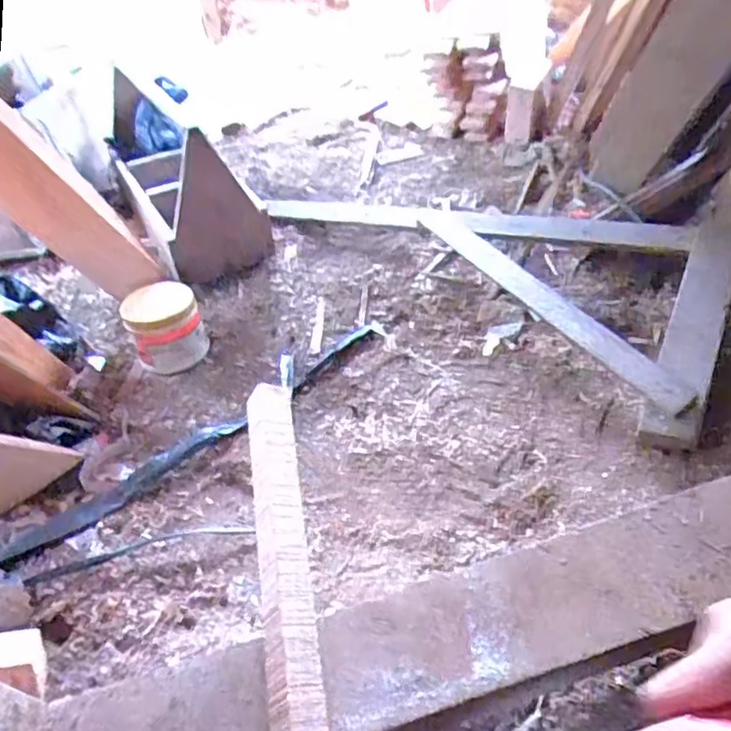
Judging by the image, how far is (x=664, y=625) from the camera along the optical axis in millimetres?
437

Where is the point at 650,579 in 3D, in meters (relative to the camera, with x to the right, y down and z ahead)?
(0.208, 0.156, 0.460)

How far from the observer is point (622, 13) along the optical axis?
1134 mm

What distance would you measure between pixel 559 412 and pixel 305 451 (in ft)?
1.023

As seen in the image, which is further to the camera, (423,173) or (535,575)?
(423,173)

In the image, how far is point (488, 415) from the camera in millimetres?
780

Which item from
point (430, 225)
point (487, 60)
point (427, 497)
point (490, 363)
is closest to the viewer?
point (427, 497)

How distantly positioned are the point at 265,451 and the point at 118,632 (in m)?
0.254

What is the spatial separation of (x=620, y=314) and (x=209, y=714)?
2.240 feet

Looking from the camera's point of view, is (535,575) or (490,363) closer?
(535,575)

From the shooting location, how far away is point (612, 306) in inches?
34.30

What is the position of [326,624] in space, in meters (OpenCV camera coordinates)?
(-0.029, 0.193, 0.479)

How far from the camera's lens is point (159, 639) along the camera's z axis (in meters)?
0.606

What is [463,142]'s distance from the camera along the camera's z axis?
1.263m

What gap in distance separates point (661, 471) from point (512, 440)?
162 mm

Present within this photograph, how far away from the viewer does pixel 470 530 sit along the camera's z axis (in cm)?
66.2

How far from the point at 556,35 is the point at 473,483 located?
139.2cm

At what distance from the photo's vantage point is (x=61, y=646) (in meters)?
0.614

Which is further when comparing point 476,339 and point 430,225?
point 430,225

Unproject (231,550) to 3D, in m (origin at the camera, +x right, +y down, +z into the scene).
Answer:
(-0.141, 0.194, 0.682)

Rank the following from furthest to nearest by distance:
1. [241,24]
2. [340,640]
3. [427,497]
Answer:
1. [241,24]
2. [427,497]
3. [340,640]

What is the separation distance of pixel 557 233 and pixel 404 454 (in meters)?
0.410

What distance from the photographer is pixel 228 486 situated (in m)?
0.756
